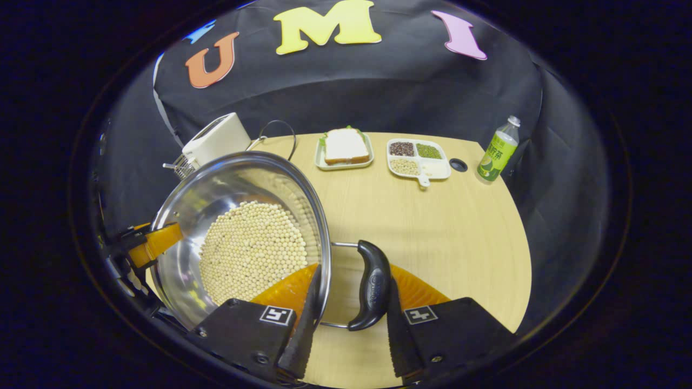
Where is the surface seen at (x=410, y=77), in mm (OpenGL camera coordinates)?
(211, 463, -421)

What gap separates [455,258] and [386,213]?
0.568 ft

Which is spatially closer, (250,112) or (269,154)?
(269,154)

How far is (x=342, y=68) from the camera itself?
0.426m

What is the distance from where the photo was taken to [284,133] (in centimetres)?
62.5

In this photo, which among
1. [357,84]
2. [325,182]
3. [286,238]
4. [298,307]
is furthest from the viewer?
[357,84]

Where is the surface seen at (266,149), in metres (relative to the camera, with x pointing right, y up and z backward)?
(-0.275, 0.186, -0.520)

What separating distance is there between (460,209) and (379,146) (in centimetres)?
29.5

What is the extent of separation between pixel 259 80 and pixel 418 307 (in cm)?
76.3

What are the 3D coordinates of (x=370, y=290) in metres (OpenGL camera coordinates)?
(0.015, -0.069, -0.100)

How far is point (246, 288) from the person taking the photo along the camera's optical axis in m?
0.156

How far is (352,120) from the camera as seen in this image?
60.2cm

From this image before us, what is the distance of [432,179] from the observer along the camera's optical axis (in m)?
0.383

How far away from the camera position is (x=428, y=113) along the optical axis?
532mm

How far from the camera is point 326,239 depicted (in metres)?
0.125

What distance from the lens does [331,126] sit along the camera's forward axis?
63.0 centimetres

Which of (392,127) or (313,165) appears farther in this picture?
(392,127)

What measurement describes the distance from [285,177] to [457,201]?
0.353 m

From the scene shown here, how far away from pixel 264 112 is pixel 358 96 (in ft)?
1.225

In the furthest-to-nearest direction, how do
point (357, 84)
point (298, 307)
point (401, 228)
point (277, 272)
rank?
point (357, 84) → point (401, 228) → point (277, 272) → point (298, 307)

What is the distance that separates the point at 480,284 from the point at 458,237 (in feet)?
0.401

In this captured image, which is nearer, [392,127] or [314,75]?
[314,75]

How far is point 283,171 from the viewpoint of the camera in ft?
0.564
